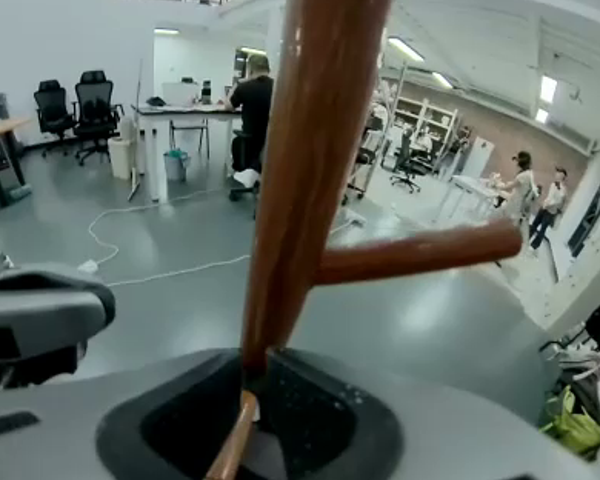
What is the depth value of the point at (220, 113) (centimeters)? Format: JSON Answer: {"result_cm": 179.4}
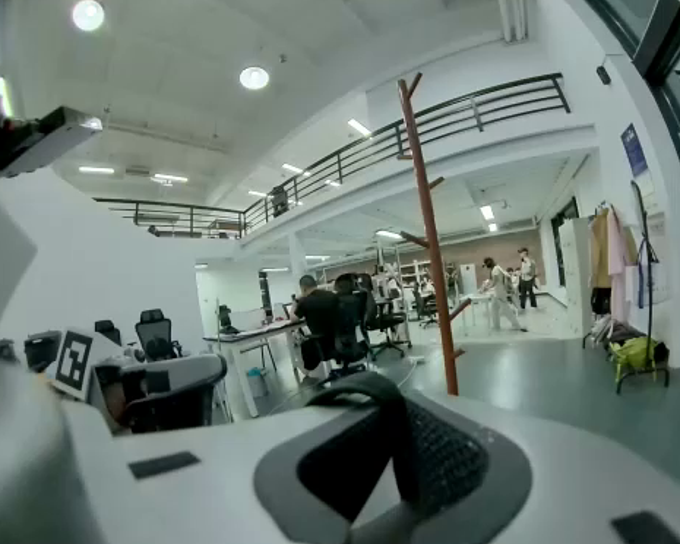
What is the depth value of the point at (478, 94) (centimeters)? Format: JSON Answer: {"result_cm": 248.3}
